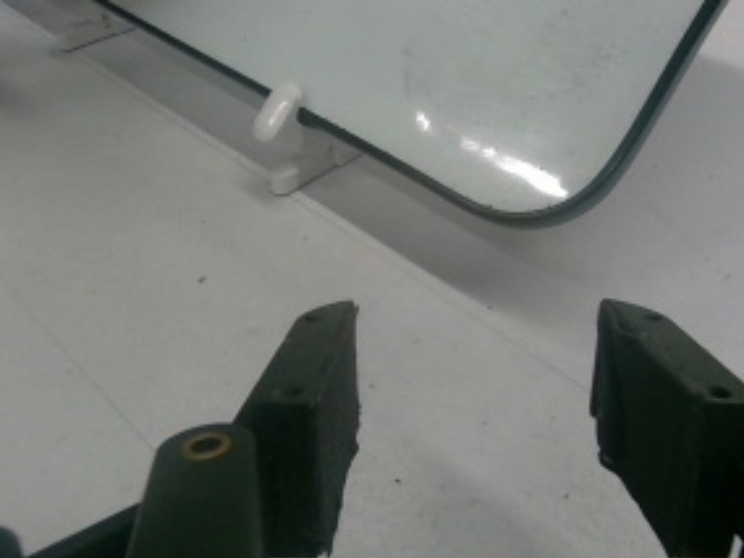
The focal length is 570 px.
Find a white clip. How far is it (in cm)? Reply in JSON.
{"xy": [320, 153], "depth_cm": 21.6}
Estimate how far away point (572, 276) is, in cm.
19.2
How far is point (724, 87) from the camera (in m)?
0.27
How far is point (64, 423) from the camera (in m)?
0.16
